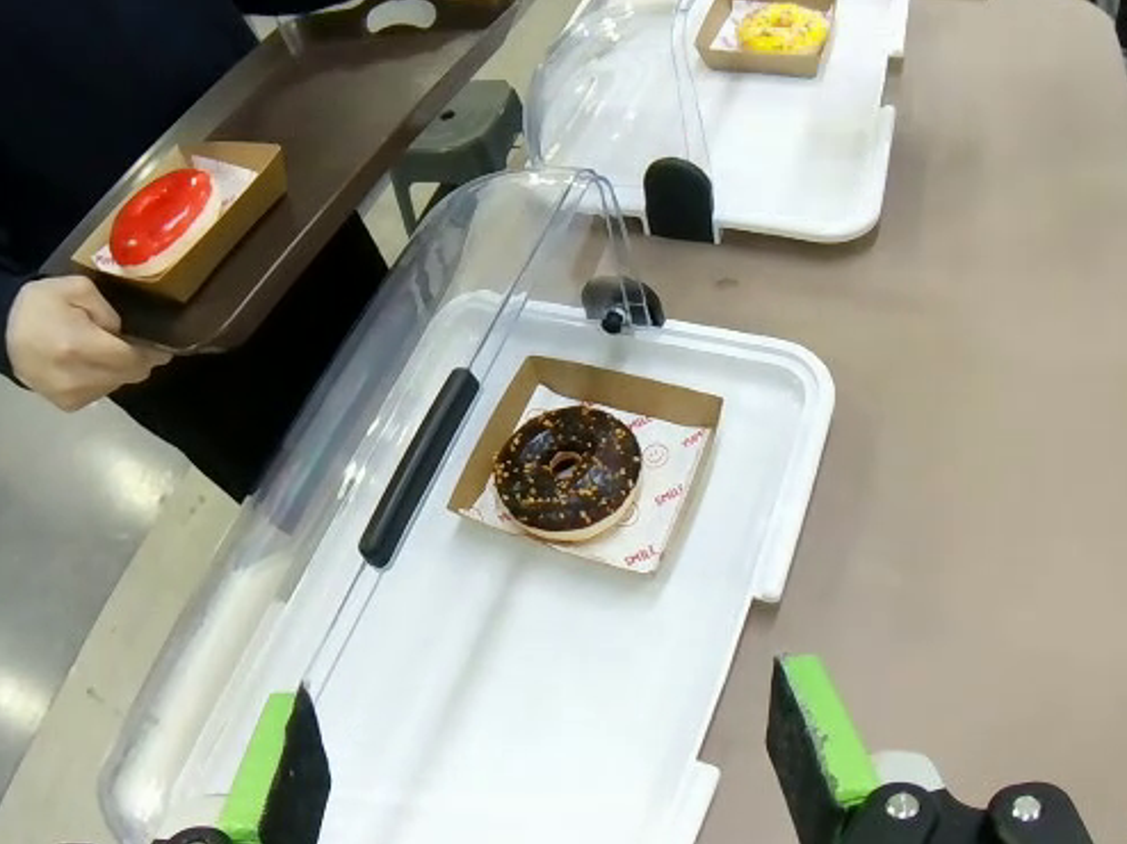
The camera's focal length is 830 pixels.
A pointer held at the red donut @ column 167, row 213 should indicate the chocolate donut @ column 566, row 473. Which way in the image does it aim horizontally, left or right?
Answer: right
Would the centre of the photo get closer to the red donut @ column 167, row 213 if the red donut @ column 167, row 213 were nudged slightly leftward?
Answer: no
